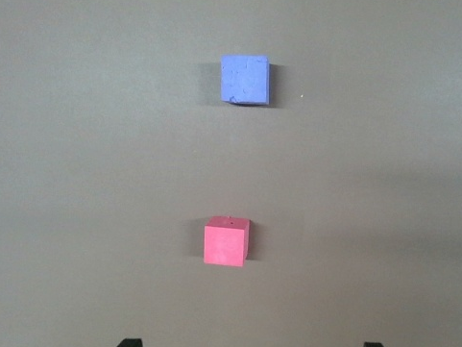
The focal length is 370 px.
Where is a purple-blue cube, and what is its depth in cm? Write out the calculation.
Position in the image: (245, 80)
Endpoints: (245, 55), (245, 104)
Apparent size = 104 − 55 = 49 px
Actual size ≈ 6.3 cm
Distance = focal length × actual size ÷ apparent size = 370 × 6.3 ÷ 49 = 47.6 cm
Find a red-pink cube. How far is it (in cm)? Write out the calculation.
Position in the image: (226, 243)
Endpoints: (223, 265), (228, 217)
Apparent size = √((228 − 223)² + (265 − 217)²) = 48 px
Actual size ≈ 7.8 cm
Distance = focal length × actual size ÷ apparent size = 370 × 7.8 ÷ 48 = 60.1 cm
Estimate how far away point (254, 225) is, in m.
0.607
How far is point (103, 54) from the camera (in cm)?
55.0
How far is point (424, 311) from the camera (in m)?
0.630
